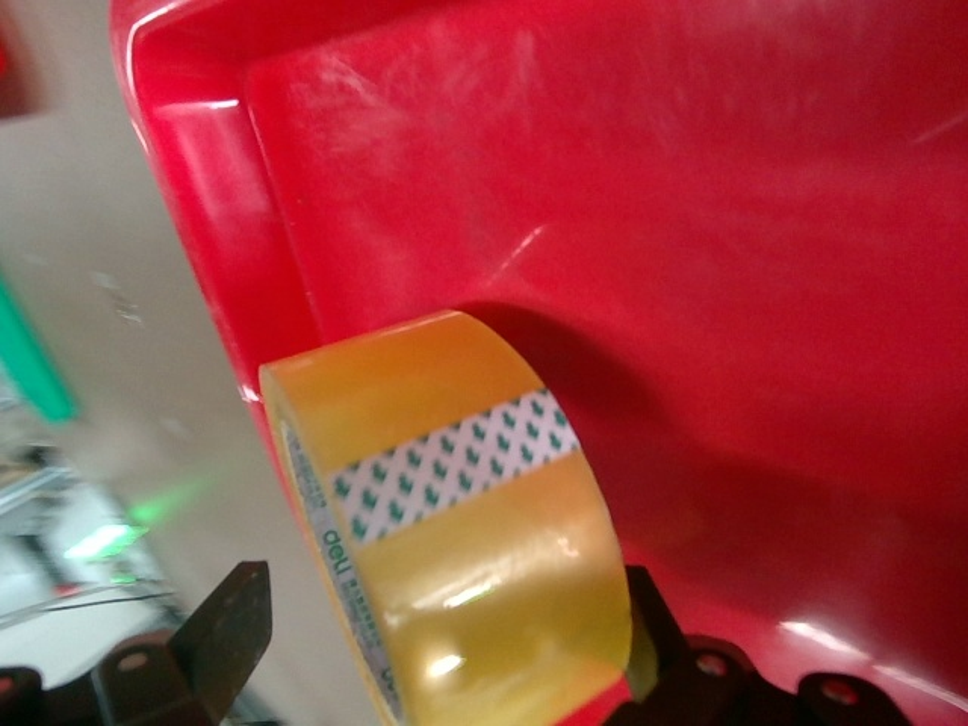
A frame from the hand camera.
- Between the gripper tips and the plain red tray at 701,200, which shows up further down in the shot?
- The gripper tips are further down in the shot.
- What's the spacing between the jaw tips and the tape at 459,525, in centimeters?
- I estimate 6 centimeters.
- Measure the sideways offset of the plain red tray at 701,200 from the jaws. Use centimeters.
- Just about 5 centimeters right.
